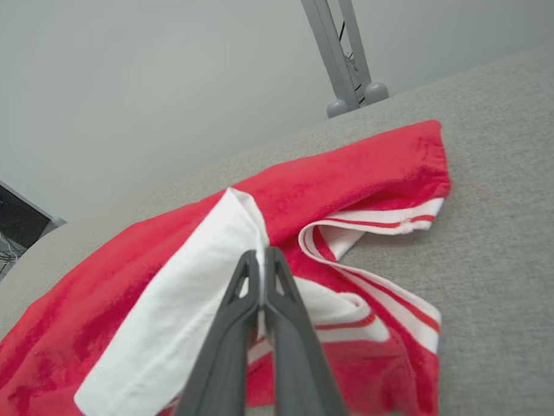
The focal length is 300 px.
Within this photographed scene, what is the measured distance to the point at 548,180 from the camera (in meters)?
0.161

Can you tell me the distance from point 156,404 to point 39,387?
0.447 ft

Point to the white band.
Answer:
(186, 310)

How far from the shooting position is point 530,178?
167 millimetres

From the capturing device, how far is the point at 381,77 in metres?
0.546

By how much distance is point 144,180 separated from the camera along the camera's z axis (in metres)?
0.774

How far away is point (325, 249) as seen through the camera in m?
0.177

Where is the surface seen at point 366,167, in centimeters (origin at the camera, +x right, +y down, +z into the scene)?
(4.9, -2.2, 17.1)

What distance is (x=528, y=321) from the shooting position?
12.2 cm

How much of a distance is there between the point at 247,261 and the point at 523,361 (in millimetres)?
115

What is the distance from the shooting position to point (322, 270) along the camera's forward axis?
162mm

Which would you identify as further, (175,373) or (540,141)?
(540,141)

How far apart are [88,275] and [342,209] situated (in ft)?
0.661

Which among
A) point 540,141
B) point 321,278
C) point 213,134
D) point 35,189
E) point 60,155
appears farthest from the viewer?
point 35,189

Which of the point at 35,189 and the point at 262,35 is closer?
the point at 262,35

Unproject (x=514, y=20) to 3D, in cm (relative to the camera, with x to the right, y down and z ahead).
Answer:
(34.8, -27.4, 46.2)

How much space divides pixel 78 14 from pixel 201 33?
216 millimetres

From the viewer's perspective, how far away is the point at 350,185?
0.168 meters
